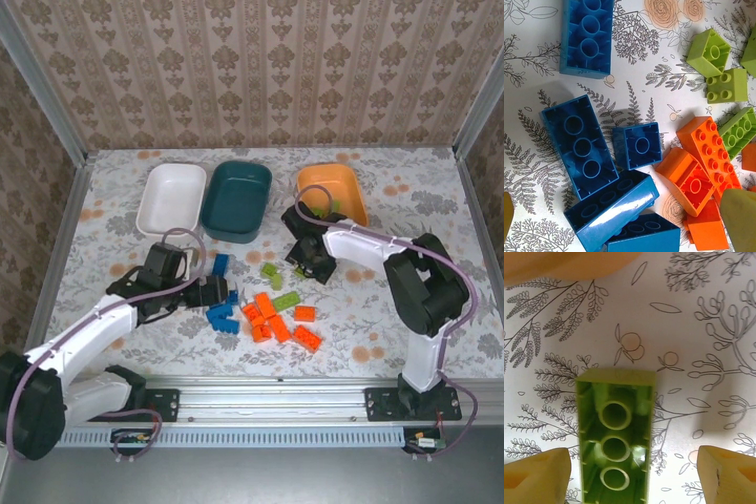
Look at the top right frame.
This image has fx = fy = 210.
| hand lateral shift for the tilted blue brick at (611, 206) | 3 millimetres left |
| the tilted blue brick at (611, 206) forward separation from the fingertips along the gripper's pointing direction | 31 millimetres |
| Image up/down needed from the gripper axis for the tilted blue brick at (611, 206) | down |
